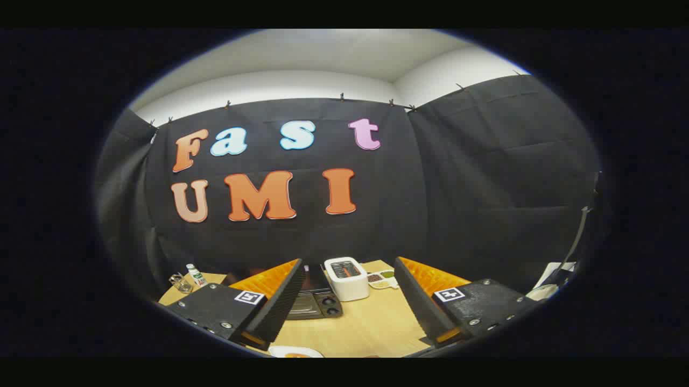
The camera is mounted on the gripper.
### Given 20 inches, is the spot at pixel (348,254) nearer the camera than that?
no

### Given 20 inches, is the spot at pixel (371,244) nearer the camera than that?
no

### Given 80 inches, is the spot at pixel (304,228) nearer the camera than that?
yes

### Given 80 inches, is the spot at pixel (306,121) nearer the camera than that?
yes

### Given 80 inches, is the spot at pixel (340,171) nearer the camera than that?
yes

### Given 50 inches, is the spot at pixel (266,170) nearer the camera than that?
yes

